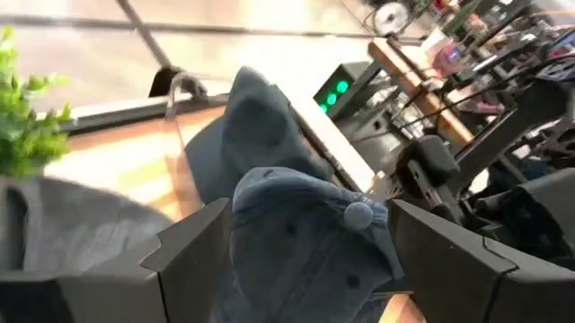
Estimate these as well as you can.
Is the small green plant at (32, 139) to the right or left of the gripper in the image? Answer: Left.
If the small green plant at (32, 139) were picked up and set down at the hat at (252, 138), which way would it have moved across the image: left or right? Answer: Right.
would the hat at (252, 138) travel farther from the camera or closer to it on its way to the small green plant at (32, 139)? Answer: Closer.
